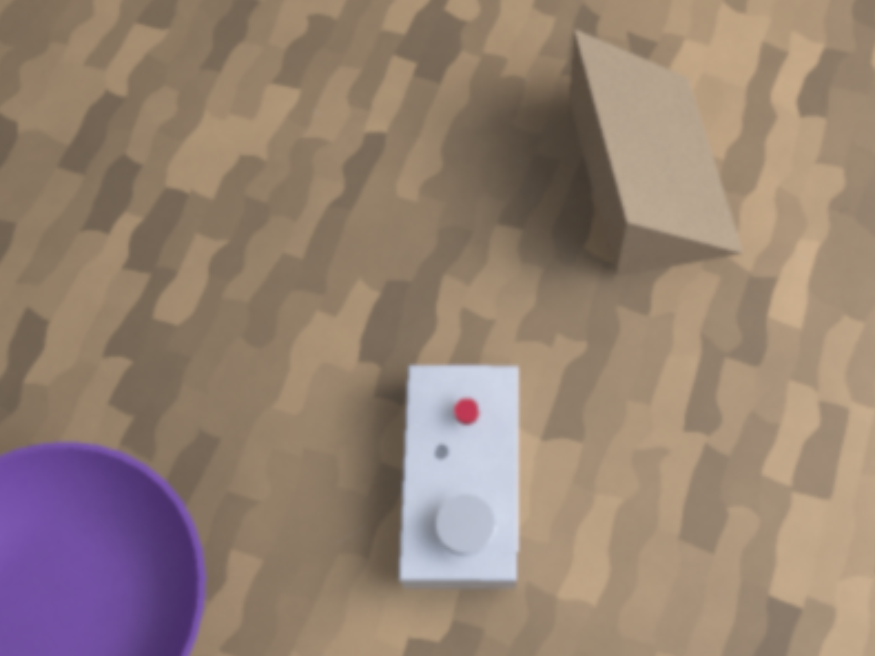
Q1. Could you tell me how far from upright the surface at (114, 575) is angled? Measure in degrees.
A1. 90

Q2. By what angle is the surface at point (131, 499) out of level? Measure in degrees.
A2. 40

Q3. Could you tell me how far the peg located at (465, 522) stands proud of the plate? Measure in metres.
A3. 0.010

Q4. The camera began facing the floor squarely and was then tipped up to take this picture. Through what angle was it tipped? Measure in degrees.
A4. 23

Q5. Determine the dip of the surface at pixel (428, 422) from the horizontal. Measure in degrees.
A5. 0

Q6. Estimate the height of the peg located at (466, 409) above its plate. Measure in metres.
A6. 0.007

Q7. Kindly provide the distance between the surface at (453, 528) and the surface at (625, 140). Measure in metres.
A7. 0.210

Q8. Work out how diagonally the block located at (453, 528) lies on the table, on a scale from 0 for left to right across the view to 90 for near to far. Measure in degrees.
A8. 88

